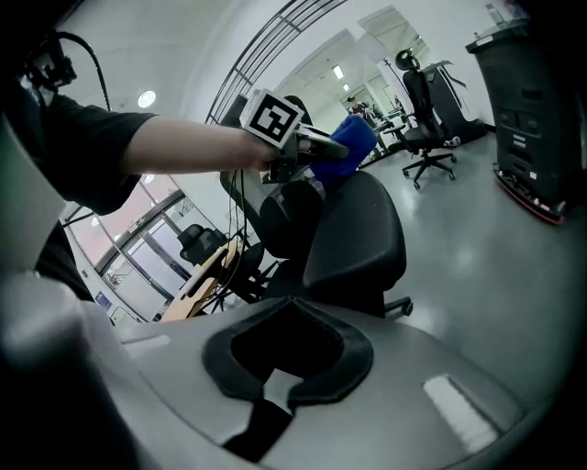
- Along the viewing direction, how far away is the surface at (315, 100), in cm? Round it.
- Looks like 385 cm.
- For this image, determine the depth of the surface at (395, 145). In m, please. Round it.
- 1.12 m or so.
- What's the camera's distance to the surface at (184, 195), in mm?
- Depth: 3773 mm.
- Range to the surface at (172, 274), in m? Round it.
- Looks like 3.13 m.
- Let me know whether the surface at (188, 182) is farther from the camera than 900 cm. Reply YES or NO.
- NO
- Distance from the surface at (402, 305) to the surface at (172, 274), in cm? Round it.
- 488 cm or so.
